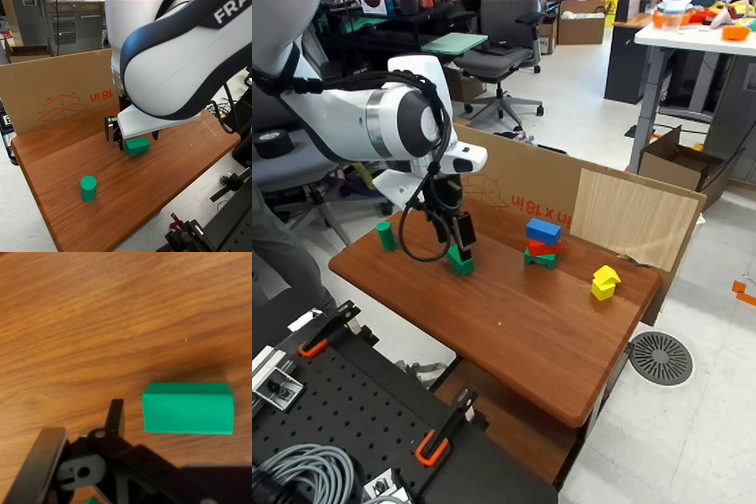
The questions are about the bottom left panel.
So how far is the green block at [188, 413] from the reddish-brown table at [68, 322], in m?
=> Approximately 0.115 m.
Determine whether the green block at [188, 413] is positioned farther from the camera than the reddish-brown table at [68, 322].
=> No.
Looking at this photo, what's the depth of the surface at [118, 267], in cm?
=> Approximately 18.2 cm.
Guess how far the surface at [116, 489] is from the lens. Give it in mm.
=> Approximately 100 mm.
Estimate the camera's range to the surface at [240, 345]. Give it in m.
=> Approximately 0.174 m.
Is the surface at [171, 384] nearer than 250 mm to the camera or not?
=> Yes.
